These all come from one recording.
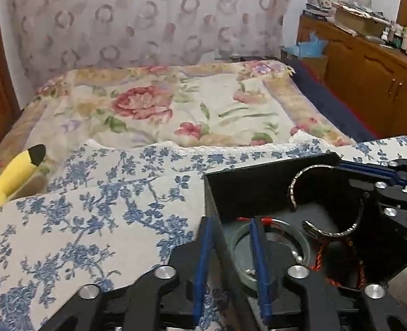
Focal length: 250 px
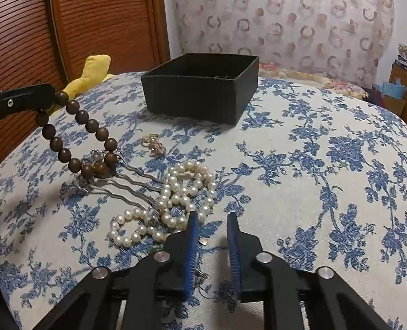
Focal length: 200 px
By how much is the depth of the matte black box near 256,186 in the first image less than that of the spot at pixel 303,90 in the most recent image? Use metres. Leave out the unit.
0.091
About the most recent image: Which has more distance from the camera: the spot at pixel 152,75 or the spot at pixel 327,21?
spot at pixel 327,21
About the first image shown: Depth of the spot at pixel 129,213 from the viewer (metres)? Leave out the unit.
0.239
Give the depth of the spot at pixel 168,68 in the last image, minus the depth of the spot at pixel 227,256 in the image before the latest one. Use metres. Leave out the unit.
0.128
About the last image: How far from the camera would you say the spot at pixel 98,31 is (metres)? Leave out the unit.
0.775
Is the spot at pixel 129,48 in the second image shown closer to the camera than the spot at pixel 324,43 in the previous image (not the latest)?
yes
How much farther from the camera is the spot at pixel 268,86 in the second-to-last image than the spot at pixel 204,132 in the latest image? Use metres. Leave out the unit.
0.859
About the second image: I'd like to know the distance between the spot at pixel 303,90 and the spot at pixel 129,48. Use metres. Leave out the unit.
1.121
